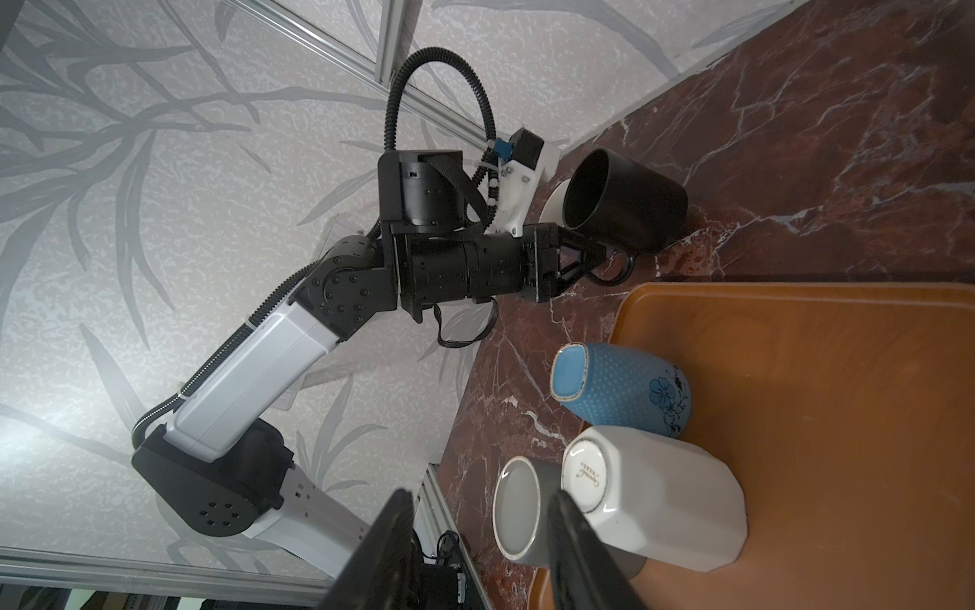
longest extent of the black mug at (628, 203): 13 cm.
